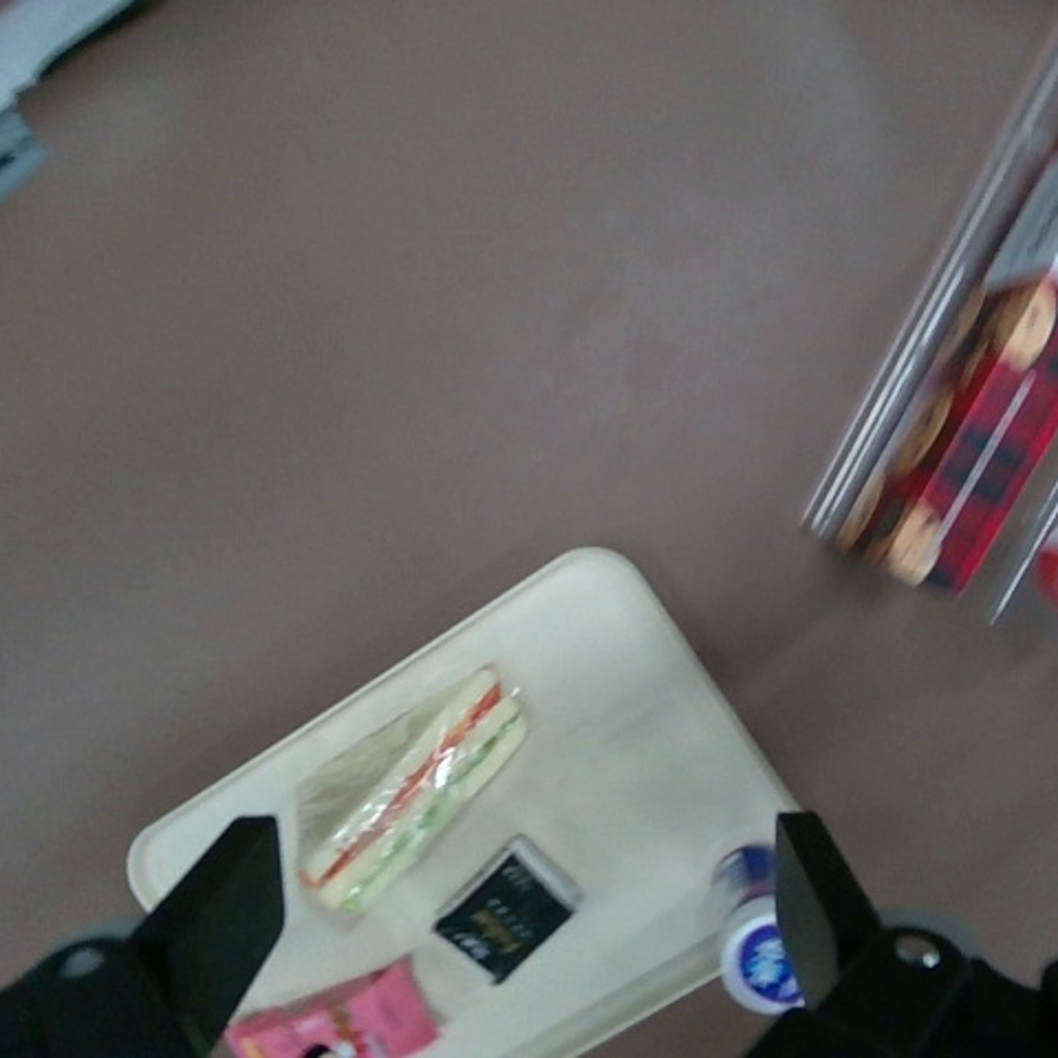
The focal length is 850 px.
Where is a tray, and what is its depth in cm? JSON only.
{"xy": [635, 781], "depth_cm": 51.5}
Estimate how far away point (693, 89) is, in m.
0.48
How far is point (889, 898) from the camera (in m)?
0.51
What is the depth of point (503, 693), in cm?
51.5
